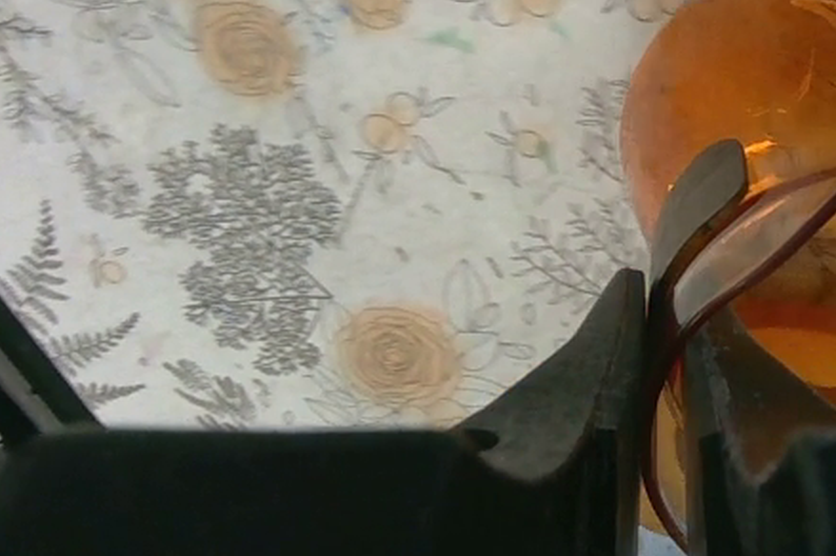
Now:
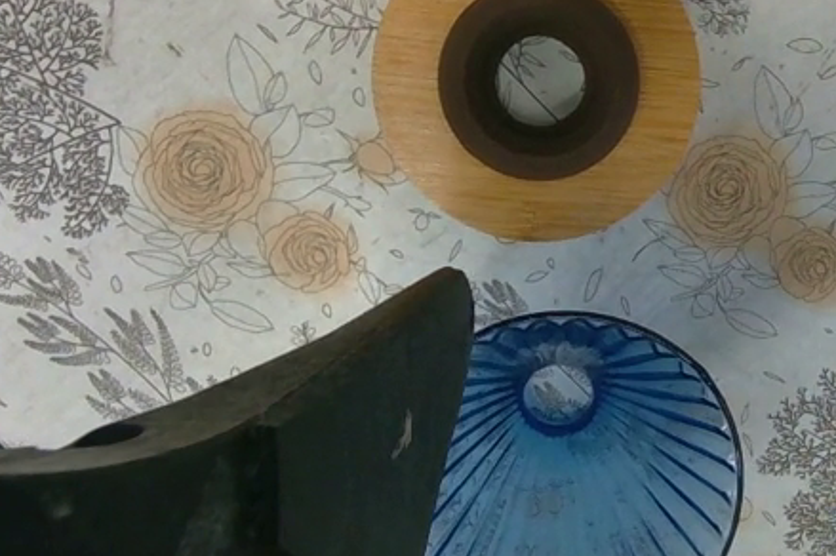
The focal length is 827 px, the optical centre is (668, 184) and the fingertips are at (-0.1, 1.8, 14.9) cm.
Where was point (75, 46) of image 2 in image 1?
[309, 223]
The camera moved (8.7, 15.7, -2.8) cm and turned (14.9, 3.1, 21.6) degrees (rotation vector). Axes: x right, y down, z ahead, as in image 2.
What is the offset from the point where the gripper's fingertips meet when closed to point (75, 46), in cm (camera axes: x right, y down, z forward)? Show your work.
In image 1: (309, 223)
Lens distortion: small
Without the rotation = (309, 223) rotated by (-14.9, -3.1, -21.6) degrees = (314, 600)
Parallax in y = 600 - 46 = 554 px
Pixels from centre = 600 - 184 = 416 px
Depth = (focal length × move down - pixels from centre × move ahead) / parallax = (827 × 15.7 - 416 × (-2.8)) / 554 = (12983.9 - (-1164.8)) / 554 = 14148.7 / 554 = 25.5 cm
Right of the camera ≈ -18.5 cm
Down from the camera ≈ -4.3 cm
Offset = (right, down, depth) - fingertips = (-18.5, -4.3, 25.5) - (-0.1, 1.8, 14.9) = (-18.4, -6.1, 10.6) cm
Would the fingertips close on that exact spot? no
